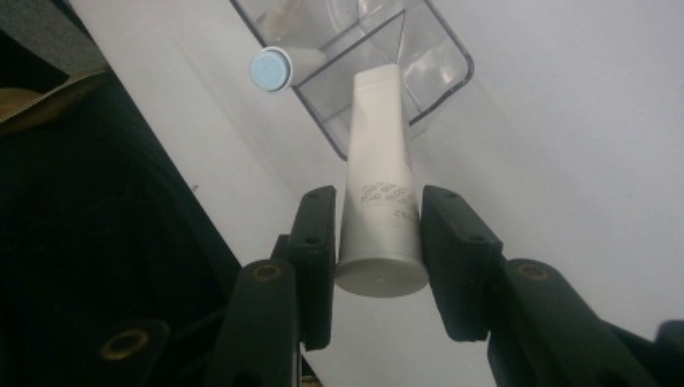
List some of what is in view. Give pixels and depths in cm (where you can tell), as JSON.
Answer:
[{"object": "holder", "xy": [362, 63]}, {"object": "tube", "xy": [381, 202], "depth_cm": 9.3}]

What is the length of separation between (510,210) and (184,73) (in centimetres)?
23.8

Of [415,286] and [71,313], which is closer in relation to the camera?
[415,286]

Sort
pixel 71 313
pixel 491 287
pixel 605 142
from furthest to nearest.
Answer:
pixel 605 142 > pixel 71 313 > pixel 491 287

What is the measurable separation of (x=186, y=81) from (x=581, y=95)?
0.262m

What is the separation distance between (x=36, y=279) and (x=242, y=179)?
5.05 inches

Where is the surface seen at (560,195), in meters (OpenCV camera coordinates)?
(0.141, 0.002, 0.224)

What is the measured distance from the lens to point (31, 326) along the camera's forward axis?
0.190 metres

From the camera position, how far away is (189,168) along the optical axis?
0.241 m

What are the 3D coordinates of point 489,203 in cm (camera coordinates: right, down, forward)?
(9.6, 0.7, 22.8)

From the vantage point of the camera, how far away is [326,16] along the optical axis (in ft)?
0.767

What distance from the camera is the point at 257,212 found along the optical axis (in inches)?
9.38

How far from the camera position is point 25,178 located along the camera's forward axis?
22.6 centimetres

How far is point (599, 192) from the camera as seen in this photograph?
222 mm

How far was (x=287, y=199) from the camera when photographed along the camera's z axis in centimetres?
23.7

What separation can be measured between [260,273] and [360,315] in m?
0.178

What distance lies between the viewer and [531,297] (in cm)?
6.2

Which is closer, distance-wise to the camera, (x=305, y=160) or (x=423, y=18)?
(x=423, y=18)
